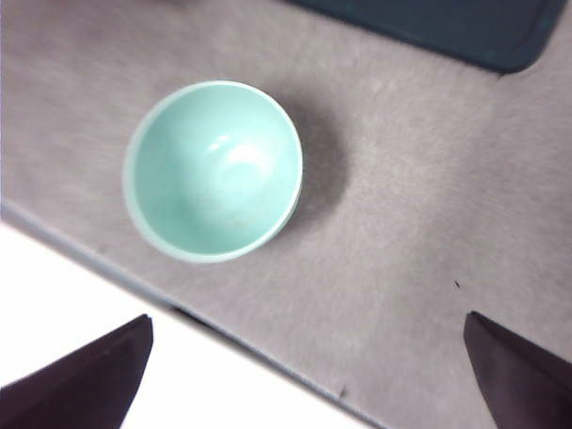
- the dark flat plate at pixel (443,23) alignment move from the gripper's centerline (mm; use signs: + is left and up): -97, 96
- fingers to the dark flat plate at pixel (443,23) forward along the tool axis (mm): 236
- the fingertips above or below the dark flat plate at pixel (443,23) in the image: below
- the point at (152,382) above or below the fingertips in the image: below
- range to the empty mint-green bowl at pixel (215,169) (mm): 329
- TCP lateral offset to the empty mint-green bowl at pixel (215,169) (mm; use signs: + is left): 72
